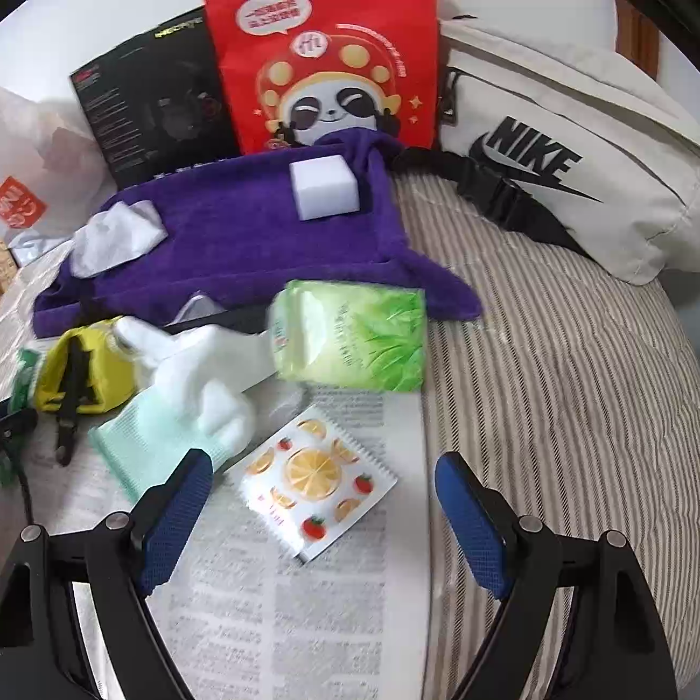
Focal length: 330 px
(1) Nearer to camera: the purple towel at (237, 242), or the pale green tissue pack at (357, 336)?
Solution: pale green tissue pack
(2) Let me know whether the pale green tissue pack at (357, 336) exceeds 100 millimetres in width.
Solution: No.
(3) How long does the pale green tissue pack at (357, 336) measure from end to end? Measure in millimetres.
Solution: 78
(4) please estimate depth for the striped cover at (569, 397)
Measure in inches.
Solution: 6.5
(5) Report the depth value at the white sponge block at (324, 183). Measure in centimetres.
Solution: 24.1
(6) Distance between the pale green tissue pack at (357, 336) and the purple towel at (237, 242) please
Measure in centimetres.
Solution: 16.7
